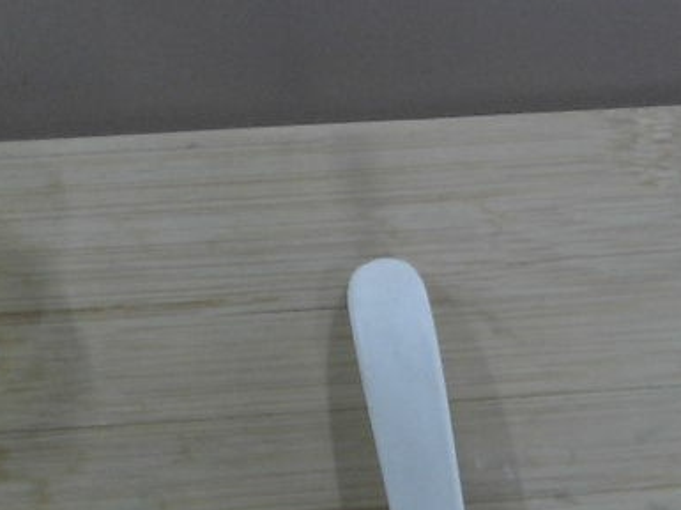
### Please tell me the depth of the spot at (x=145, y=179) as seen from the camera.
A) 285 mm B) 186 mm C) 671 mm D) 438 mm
B) 186 mm

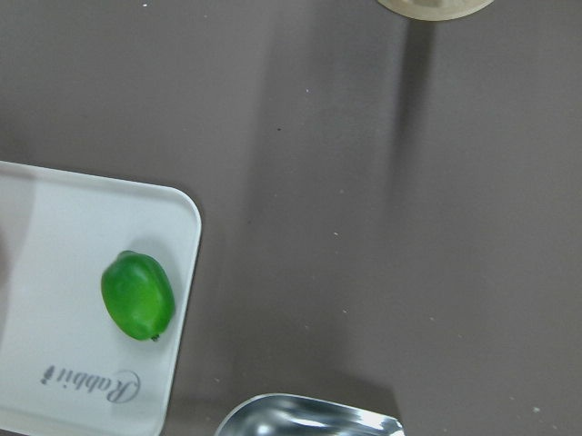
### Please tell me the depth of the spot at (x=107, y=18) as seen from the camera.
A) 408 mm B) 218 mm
A) 408 mm

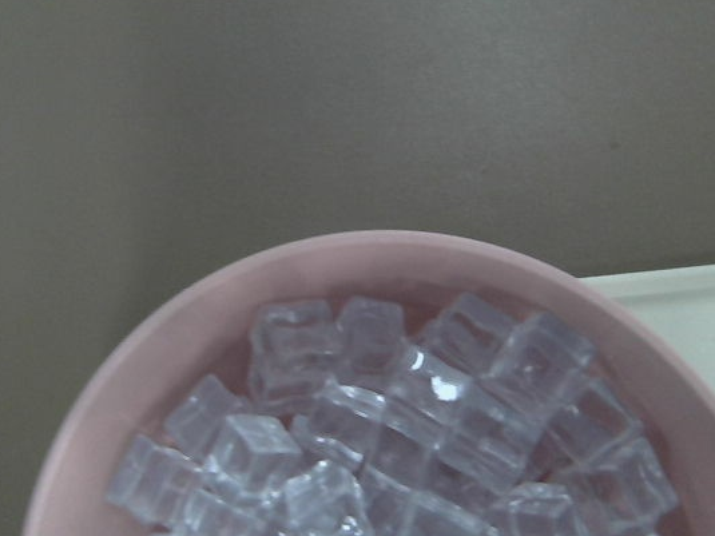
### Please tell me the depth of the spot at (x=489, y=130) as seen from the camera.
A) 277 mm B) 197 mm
A) 277 mm

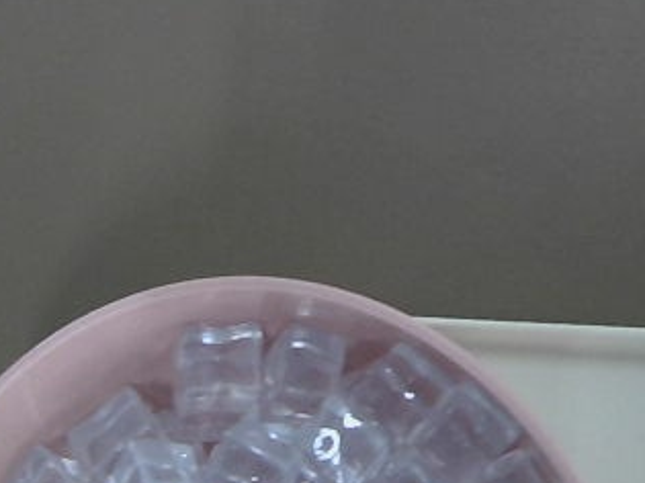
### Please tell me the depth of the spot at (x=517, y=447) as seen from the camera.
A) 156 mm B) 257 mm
B) 257 mm

